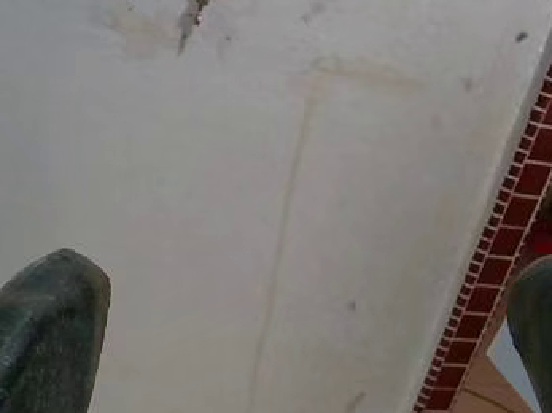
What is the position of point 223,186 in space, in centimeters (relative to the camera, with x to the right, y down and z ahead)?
(-7.4, -2.8, 88.4)

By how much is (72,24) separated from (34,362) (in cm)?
77.2

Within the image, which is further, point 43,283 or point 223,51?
point 223,51

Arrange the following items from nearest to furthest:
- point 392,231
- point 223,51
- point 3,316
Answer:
1. point 3,316
2. point 223,51
3. point 392,231

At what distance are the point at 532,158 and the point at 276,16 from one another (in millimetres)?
410

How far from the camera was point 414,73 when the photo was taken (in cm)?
87.8

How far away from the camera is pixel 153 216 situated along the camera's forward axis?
0.880 meters

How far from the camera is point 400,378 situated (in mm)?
1069

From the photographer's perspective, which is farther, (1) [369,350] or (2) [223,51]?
(1) [369,350]

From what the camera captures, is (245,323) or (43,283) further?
(245,323)

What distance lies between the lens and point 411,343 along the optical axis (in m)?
1.046

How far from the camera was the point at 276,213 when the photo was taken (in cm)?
91.3

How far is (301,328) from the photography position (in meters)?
0.992

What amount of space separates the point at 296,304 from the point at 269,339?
0.235ft

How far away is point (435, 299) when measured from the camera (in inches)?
40.21

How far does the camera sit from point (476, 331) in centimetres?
102.5

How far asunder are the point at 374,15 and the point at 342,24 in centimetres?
4.2

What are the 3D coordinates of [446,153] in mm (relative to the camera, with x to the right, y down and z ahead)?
(239, -76, 928)

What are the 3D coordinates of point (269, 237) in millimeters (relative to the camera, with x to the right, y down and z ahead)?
(-11, 44, 924)

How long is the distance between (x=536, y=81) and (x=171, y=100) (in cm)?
49.5

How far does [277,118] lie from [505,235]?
0.385 metres

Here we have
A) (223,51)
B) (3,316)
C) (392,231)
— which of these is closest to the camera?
(3,316)

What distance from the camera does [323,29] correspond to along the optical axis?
833 mm
